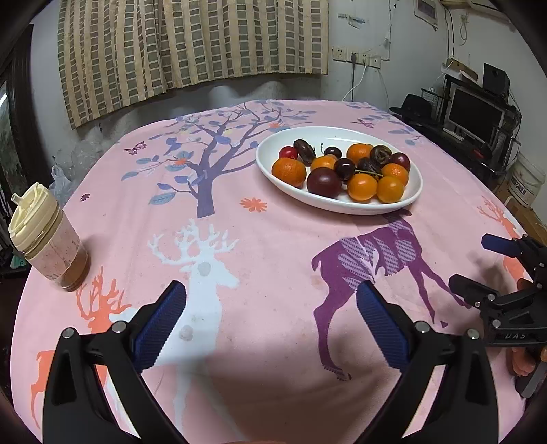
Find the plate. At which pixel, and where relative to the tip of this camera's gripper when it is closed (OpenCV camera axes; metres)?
(274,143), offset (0.006, -0.172, 0.208)

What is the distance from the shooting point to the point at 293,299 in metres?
0.171

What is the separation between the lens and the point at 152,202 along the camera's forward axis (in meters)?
0.271

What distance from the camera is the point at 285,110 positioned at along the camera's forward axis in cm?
56.0

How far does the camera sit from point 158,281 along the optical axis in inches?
7.16

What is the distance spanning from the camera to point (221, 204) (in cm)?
26.0

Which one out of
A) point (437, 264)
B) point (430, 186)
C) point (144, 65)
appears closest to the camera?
point (437, 264)

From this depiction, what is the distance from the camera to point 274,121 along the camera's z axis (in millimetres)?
473

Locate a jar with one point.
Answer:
(48,239)

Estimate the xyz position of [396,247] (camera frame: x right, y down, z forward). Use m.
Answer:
(0.139, 0.025, 0.202)

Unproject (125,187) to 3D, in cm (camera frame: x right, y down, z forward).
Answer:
(-25.5, -6.6, 30.3)

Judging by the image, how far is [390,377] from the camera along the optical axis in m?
0.110

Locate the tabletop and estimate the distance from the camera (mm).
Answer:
(274, 266), 195 mm

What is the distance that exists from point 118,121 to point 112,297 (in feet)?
3.735

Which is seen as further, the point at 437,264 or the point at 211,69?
the point at 211,69

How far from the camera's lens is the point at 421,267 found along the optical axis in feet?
0.590

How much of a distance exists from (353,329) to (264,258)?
4.17 inches

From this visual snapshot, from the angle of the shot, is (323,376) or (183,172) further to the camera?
(183,172)

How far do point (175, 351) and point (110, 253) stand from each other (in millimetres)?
155

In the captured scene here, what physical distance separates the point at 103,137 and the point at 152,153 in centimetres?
90.7
